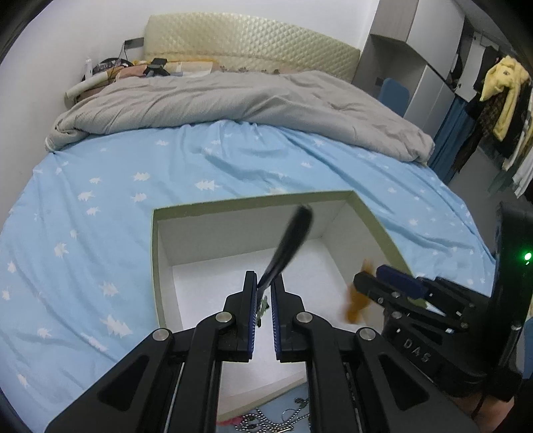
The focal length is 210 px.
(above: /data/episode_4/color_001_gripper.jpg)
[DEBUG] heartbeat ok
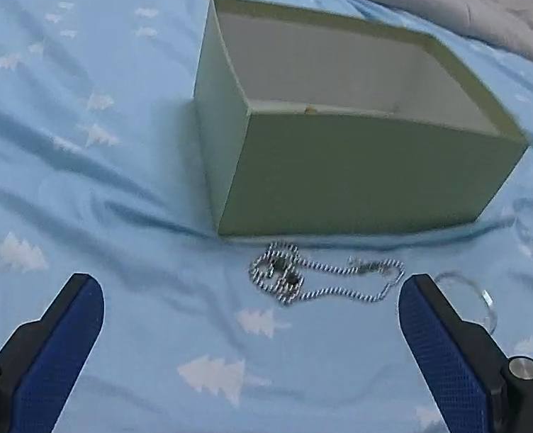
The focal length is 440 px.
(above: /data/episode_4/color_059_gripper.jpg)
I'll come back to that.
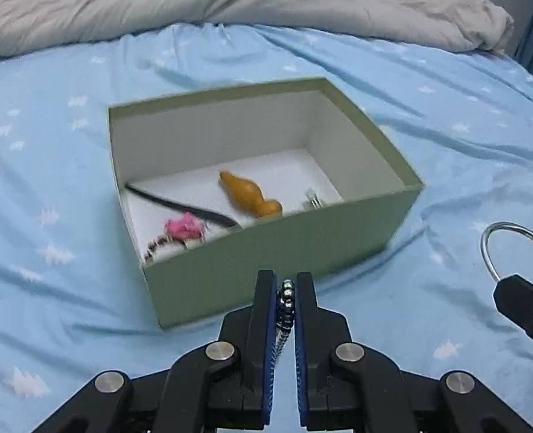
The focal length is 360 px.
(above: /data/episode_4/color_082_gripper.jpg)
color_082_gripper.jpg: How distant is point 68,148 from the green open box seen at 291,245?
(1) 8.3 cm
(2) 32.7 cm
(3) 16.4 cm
2
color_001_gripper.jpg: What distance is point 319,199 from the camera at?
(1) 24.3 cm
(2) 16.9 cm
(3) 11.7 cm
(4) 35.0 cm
1
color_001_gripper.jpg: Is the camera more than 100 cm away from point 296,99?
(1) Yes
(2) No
2
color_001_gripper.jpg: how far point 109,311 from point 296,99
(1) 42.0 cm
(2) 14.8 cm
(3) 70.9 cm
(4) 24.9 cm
3
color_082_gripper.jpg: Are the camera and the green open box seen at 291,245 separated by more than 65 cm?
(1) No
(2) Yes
1
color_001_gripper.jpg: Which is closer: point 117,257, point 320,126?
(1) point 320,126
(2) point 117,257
2
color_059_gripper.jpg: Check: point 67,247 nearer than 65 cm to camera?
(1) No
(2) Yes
2
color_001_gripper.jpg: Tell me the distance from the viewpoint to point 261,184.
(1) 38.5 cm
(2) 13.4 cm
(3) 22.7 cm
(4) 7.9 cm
1
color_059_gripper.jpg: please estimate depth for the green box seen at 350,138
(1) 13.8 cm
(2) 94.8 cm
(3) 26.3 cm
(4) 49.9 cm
3
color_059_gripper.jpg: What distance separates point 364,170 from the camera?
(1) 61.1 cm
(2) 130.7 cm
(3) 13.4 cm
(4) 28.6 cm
4
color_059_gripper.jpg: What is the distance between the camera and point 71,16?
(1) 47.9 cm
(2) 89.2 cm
1
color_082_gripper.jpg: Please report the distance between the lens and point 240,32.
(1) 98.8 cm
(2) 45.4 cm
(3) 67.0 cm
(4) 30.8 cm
3
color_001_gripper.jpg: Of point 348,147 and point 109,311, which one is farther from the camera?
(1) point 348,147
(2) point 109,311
1
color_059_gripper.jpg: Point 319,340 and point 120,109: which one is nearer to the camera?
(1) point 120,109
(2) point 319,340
2
